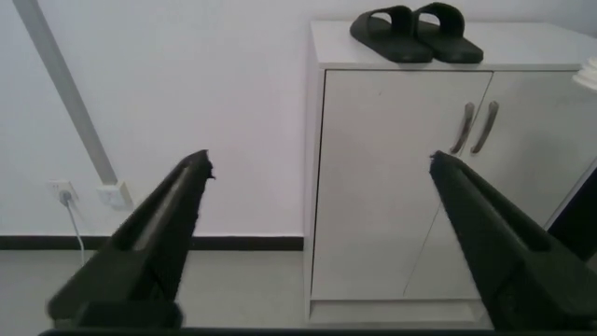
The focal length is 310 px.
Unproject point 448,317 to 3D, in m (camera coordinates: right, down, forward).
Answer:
(0.399, 0.390, 0.793)

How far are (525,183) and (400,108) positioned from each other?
0.267m

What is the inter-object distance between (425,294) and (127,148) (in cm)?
77.6

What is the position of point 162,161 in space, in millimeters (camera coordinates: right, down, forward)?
(-328, -24, 734)

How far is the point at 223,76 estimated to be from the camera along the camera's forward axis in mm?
622

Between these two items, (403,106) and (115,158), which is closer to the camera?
(403,106)

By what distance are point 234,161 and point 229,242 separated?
283 millimetres

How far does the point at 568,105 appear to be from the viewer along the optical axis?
0.409 metres

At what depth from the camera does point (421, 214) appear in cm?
52.2

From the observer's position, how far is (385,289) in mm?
664

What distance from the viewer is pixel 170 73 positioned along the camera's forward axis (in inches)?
24.23

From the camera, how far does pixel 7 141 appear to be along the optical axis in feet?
2.284

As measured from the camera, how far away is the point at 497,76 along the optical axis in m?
0.383

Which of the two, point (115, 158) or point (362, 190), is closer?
point (362, 190)

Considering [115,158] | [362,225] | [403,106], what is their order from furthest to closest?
[115,158]
[362,225]
[403,106]

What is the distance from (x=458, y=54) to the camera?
362 millimetres

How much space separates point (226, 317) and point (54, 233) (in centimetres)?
56.7

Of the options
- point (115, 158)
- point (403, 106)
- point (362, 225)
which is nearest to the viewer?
point (403, 106)

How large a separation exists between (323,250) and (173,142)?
1.391 ft

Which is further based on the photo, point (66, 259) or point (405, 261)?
point (66, 259)

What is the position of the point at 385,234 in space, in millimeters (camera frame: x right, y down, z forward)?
(160, 117, 551)

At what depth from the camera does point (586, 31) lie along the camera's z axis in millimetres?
598

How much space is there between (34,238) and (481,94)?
1.156 metres
